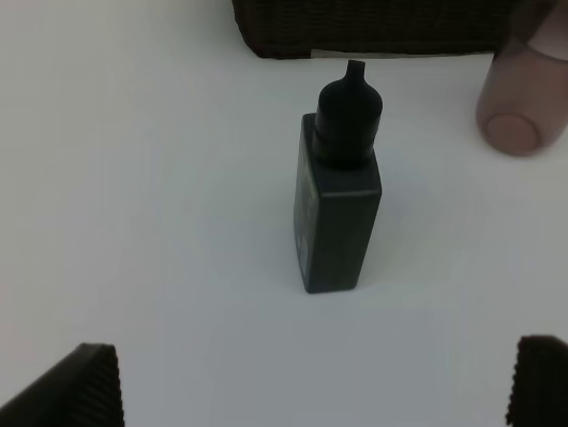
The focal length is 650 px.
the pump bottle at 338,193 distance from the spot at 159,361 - 14.9 cm
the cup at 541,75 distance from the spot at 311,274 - 19.9 cm
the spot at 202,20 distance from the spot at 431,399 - 37.1 cm
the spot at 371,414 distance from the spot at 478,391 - 6.6 cm
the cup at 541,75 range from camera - 42.1 cm
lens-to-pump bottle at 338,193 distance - 32.9 cm
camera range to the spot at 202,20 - 57.0 cm
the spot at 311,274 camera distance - 39.1 cm
